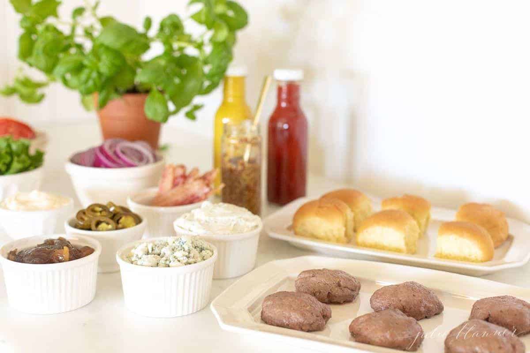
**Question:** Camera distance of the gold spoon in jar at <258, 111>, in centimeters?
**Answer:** 136.1 cm

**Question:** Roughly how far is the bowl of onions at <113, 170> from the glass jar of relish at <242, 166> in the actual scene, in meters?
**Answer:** 0.163 m

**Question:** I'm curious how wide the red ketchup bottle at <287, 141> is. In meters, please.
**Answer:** 0.050 m

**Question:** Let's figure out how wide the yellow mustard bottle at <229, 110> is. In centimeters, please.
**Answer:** 4.5 cm

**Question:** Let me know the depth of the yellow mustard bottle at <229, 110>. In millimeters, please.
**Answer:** 1404 mm

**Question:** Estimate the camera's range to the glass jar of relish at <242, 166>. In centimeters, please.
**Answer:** 129.2 cm

